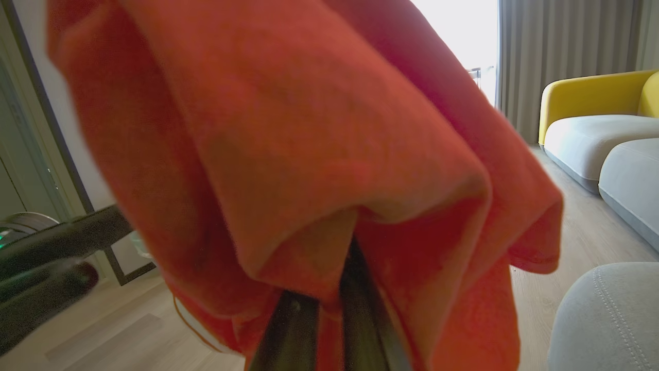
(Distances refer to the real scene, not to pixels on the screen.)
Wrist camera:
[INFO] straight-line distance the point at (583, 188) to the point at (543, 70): 1.96 m
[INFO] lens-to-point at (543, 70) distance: 2.71 m
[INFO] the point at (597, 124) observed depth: 1.49 m
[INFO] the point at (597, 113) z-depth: 1.95 m
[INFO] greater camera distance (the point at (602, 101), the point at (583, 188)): the point at (602, 101)
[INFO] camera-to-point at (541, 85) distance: 2.75 m
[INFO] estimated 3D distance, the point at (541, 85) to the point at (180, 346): 3.79 m
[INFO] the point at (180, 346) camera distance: 0.82 m
